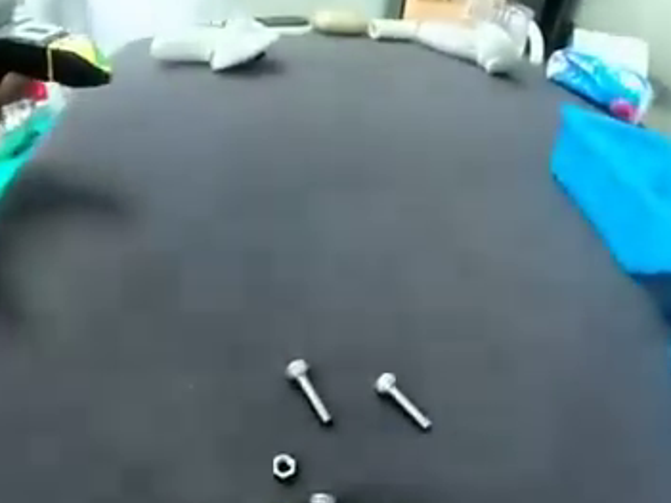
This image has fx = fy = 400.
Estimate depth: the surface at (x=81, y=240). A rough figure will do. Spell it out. Nineteen centimetres.
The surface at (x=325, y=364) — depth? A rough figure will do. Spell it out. Fifteen centimetres.
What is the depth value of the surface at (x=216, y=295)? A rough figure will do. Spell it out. Seventeen centimetres.
